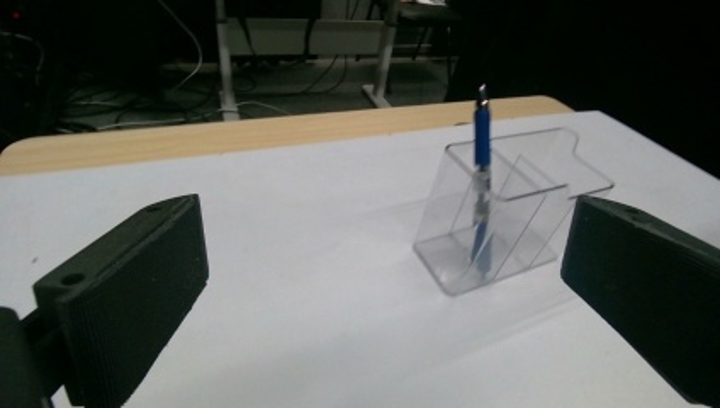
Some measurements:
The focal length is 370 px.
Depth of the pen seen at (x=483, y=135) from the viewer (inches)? 10.2 inches
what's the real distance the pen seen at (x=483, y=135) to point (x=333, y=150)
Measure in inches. 7.7 inches
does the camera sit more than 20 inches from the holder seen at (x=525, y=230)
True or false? false
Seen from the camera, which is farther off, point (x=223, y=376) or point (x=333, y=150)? point (x=333, y=150)
